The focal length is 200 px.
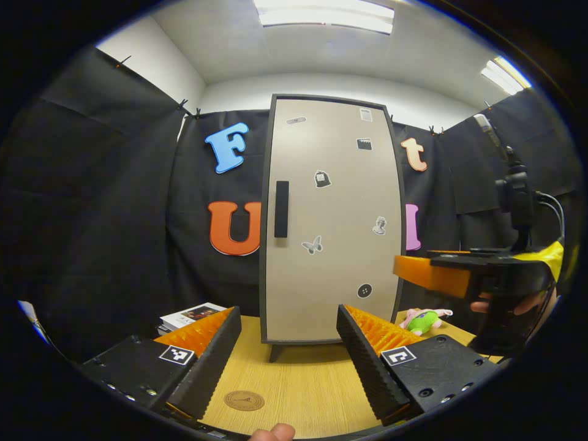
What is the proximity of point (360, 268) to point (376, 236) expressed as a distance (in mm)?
105

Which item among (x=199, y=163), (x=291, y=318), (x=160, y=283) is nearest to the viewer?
(x=291, y=318)

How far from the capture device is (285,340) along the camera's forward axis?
0.44 meters

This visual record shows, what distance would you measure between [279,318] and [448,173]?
131.3cm

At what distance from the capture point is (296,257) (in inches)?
18.64

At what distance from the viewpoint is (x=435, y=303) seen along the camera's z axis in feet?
2.98

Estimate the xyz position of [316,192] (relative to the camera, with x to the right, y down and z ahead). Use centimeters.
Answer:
(5.8, -8.2, 49.0)

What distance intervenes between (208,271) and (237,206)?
40.1 cm

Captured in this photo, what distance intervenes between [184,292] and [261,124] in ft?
3.90

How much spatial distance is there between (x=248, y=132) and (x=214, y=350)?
1.19 metres

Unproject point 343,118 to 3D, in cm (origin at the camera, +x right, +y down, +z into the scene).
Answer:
(15.0, -35.5, 51.3)

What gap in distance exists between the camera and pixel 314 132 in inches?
19.84

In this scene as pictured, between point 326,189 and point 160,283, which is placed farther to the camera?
point 160,283

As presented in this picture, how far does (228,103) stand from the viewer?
1.46 metres

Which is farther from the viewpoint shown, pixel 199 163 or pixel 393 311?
pixel 199 163

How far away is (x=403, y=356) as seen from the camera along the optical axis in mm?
62

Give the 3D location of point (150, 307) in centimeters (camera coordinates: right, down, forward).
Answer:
(-71.5, 48.6, 68.8)

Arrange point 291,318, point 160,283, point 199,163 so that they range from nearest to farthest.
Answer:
1. point 291,318
2. point 160,283
3. point 199,163

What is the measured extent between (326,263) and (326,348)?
1.369 ft

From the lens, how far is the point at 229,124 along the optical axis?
1.04m

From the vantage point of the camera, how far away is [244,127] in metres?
1.04

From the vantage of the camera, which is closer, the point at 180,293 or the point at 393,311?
the point at 393,311

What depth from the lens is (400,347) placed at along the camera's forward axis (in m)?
0.07
